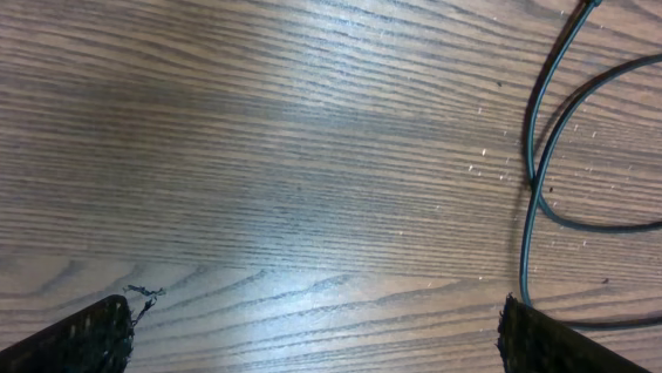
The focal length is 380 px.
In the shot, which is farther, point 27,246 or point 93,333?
point 27,246

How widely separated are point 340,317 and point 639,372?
177 millimetres

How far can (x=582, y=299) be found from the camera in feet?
0.84

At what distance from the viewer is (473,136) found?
20.1 centimetres

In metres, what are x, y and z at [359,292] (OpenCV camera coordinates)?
(0.016, 0.062, 0.223)

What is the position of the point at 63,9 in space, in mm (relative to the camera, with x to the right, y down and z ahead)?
(-109, -72, 151)

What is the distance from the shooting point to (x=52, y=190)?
0.17 metres

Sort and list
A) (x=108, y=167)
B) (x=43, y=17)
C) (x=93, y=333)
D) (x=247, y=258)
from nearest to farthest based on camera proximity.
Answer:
(x=93, y=333)
(x=43, y=17)
(x=108, y=167)
(x=247, y=258)

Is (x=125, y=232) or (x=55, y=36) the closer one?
(x=55, y=36)

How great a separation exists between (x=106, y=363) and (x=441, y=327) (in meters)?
0.21

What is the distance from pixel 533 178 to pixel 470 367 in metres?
0.14

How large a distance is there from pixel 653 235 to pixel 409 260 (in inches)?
6.39

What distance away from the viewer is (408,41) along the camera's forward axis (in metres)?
0.18

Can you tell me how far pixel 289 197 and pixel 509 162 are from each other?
12.1 cm

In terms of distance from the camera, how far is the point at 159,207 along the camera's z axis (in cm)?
18.6

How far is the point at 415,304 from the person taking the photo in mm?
233

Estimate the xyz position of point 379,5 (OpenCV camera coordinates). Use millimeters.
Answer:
(21, -81, 170)

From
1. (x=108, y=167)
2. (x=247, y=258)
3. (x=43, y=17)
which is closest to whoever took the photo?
(x=43, y=17)

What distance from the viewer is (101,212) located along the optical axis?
18.2 centimetres

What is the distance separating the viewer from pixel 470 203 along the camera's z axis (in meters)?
0.21

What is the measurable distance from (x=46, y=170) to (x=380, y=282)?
0.590 feet

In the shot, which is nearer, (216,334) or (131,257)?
(131,257)

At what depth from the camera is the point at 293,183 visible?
19.3 cm
